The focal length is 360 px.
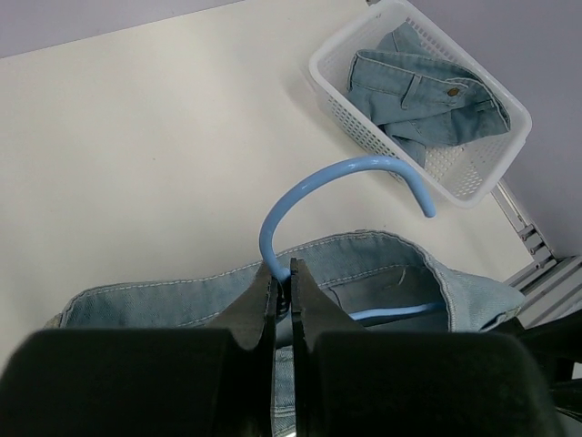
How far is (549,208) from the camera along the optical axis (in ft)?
2.274

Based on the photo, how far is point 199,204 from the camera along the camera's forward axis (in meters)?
0.555

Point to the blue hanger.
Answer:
(318, 182)

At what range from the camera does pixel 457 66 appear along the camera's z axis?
0.590m

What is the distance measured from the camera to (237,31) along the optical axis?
66.5 cm

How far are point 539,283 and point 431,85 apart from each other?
41.6 cm

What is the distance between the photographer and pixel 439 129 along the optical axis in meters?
0.640

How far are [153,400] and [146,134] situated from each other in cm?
60.5

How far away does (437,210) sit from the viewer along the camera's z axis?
0.644 m

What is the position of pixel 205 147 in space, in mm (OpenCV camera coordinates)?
(-144, -123, 585)

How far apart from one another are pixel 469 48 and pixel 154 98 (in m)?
0.616

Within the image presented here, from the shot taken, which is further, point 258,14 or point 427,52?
point 258,14

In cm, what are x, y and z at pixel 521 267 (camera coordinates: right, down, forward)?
(42.4, 8.4, 64.9)

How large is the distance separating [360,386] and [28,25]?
0.712 m

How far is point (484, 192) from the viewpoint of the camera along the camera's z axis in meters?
0.546

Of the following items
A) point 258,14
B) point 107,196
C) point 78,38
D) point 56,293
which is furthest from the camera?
point 258,14

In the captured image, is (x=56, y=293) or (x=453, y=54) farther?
(x=453, y=54)

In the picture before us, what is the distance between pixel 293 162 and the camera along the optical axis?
2.002 ft
